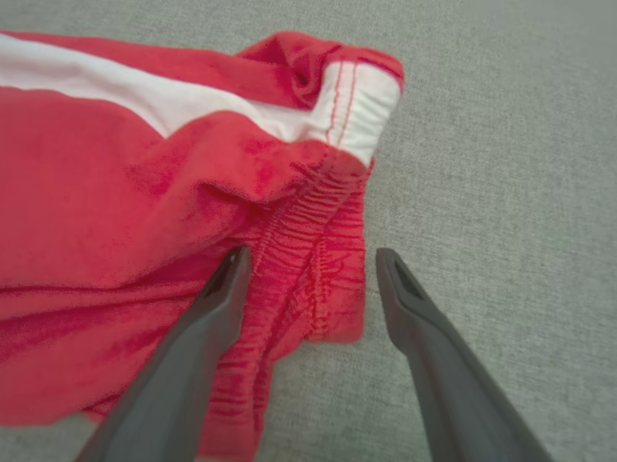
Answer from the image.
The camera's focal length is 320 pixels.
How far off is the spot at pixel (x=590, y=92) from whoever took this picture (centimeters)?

About 17.5 centimeters.

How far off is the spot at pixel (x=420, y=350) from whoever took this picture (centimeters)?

About 7.3 centimeters.

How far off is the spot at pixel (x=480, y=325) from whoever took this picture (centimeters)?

About 11.4 centimeters.

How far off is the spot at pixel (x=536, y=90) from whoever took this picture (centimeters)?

About 16.8 centimeters.

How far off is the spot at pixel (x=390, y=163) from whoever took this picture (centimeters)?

About 13.7 centimeters.

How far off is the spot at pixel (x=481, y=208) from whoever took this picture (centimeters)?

About 13.3 centimeters.

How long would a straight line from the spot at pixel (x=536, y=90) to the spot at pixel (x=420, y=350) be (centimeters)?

About 17.0 centimeters.

